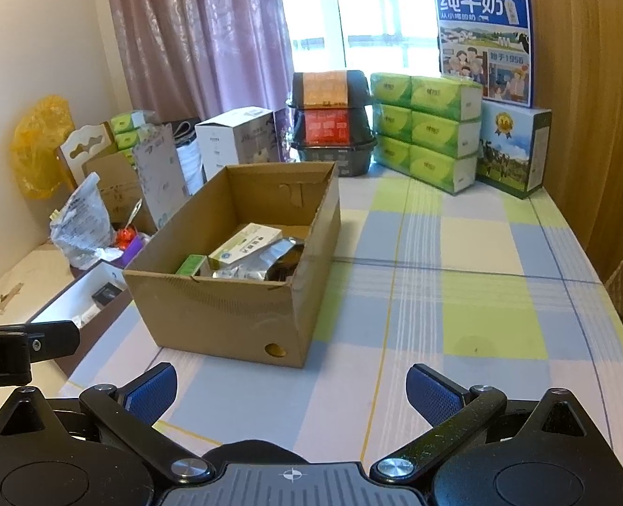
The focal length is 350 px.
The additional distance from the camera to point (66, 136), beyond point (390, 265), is 69.9 cm.
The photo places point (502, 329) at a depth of 41.6 cm.
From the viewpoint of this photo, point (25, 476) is 3.7 cm away.
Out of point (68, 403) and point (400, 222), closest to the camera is point (68, 403).
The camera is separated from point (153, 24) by 150.8 cm.
